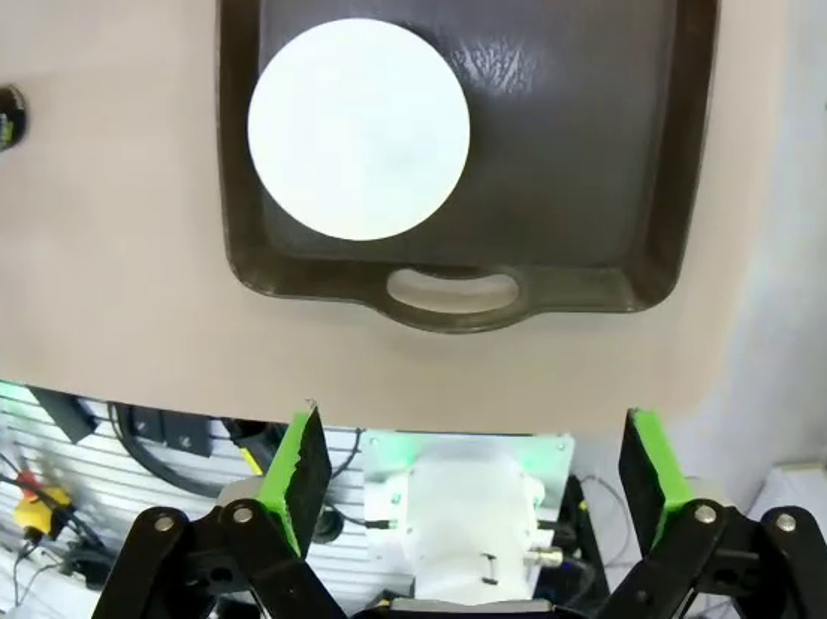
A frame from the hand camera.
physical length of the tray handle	3.7 inches
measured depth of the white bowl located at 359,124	10.0 inches
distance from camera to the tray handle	13.8 inches
